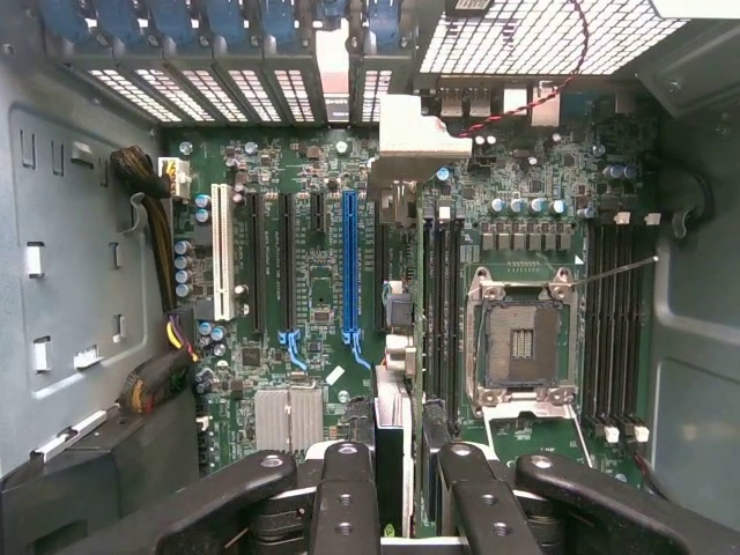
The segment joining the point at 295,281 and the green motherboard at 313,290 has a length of 0.5 inches.
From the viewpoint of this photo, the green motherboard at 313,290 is 11.8 inches away.
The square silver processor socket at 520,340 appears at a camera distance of 12.1 inches.
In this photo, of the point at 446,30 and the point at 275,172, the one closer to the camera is the point at 446,30.
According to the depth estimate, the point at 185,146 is 11.5 inches from the camera.
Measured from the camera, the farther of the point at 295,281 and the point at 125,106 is the point at 295,281.
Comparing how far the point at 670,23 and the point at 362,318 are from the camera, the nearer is the point at 670,23.
